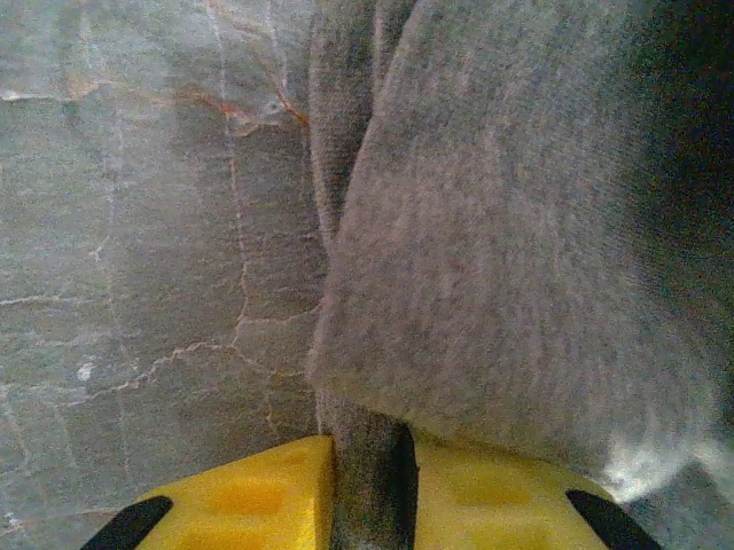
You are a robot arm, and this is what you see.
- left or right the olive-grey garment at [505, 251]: Right.
